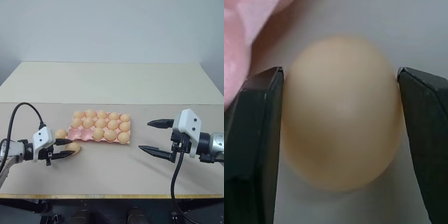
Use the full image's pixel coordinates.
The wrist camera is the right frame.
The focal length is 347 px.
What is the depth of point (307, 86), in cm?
9.7
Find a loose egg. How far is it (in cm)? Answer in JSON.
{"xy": [342, 111], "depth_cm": 9.1}
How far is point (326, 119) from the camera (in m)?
0.092
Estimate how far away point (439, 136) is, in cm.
7.5
